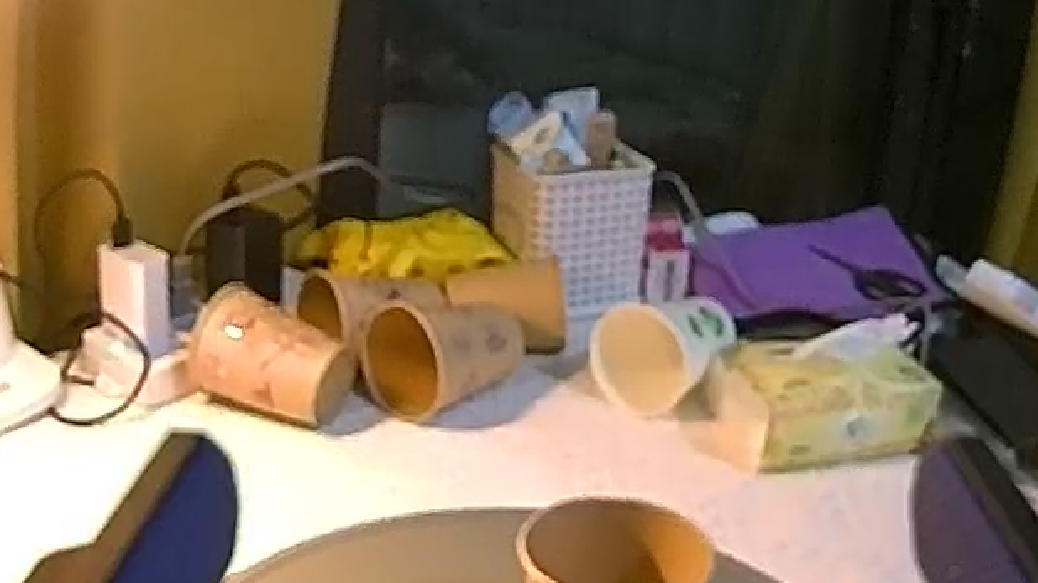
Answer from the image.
Which would the camera see as farther away: the brown paper cup at (615, 570) or the white basket at (587, 222)?
Options: the white basket | the brown paper cup
Answer: the white basket
How far should the jaws open to grab the white cup at (652, 351)?
Options: 5.3 inches | 8.4 inches | 3.3 inches
Answer: 3.3 inches
What distance separates the white cup at (652, 351) from the camera?
Options: 24.8 inches | 42.4 inches
Answer: 24.8 inches
Determine the distance from the white cup at (652, 351) to the white basket at (587, 222).
Options: 5.8 inches | 3.2 inches | 10.4 inches
Answer: 5.8 inches
